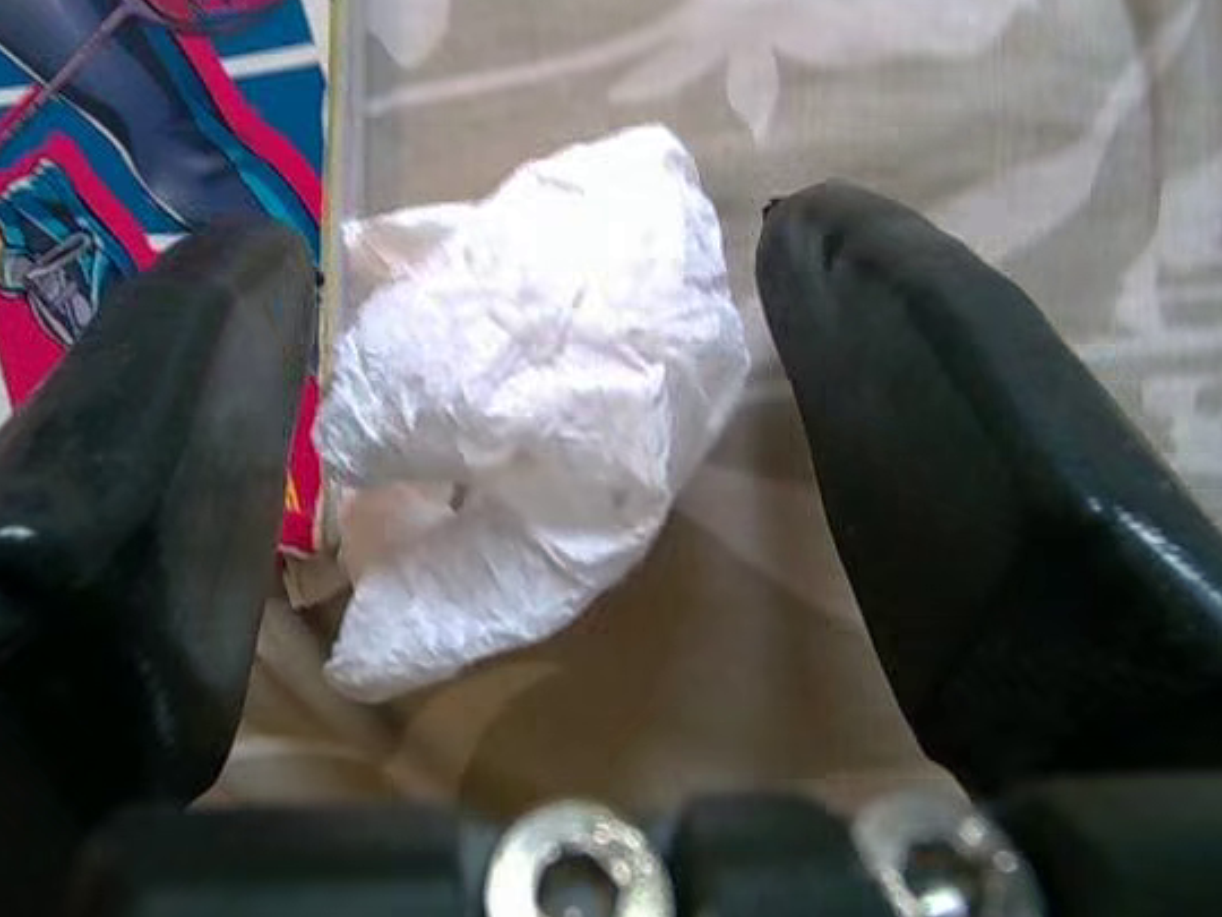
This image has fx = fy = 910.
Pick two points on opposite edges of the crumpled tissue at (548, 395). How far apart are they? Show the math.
Real size ≈ 4.9 cm
Endpoints: (338, 484), (741, 315)
Apparent size = √((741 − 338)² + (484 − 315)²) = 437 px
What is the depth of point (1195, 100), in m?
0.104
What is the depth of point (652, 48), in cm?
11.9
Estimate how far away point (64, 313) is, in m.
0.136
